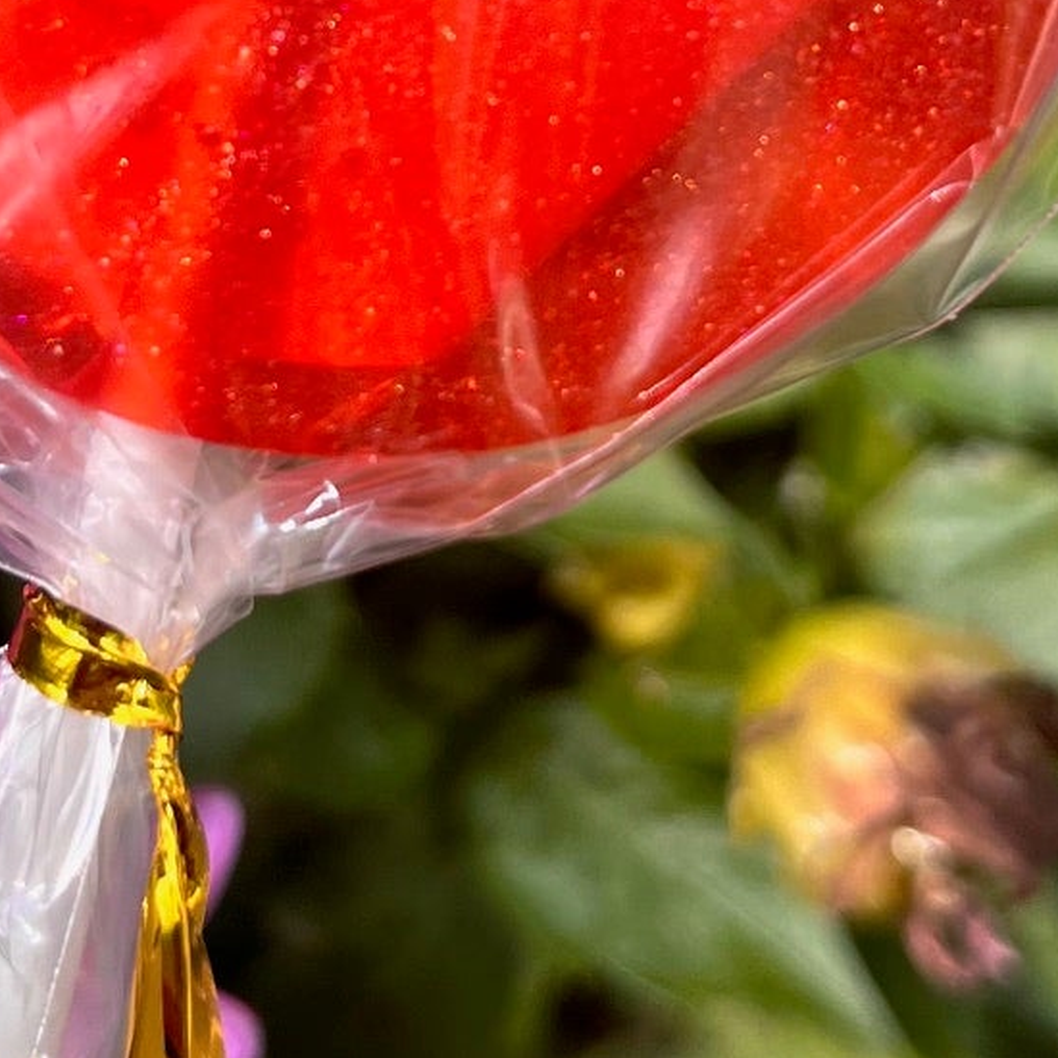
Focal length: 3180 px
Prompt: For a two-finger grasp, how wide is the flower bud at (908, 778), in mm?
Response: 23 mm

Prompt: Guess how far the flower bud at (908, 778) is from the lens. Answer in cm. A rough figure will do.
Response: 20 cm

